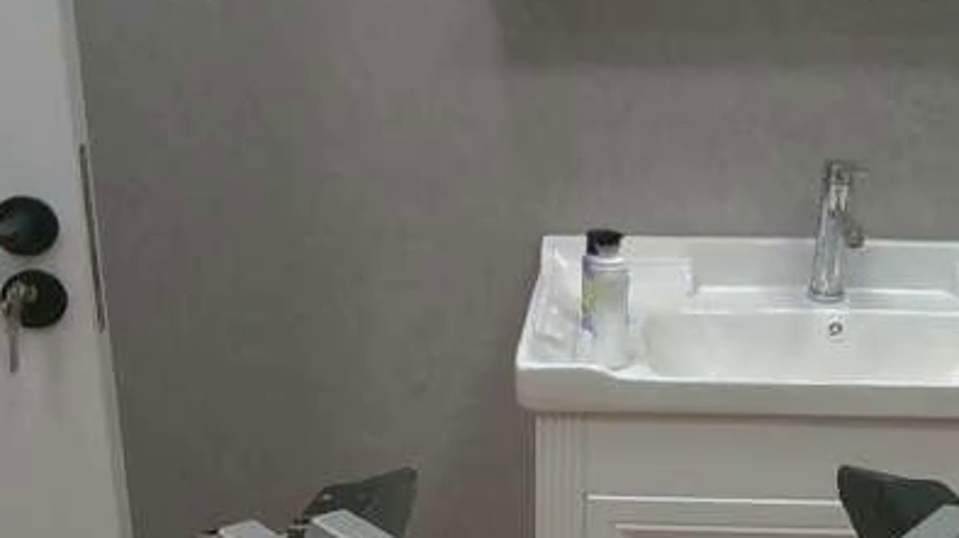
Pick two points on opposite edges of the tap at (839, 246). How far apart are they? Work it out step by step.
Physical size ≈ 19.6 cm
Opposite edges: (832, 304), (850, 161)
Apparent size = √((850 - 832)² + (304 - 161)²) = 144 px
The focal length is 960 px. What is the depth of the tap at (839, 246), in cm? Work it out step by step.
Depth = focal length · physical size / apparent size = 960 · 19.6 / 144 = 130.7 cm
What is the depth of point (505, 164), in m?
1.353
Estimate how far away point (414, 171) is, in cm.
136.0
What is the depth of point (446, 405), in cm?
145.0
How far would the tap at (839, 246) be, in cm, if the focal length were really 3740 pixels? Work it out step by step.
Depth = focal length · physical size / apparent size = 3740 · 19.6 / 144 = 509.1 cm
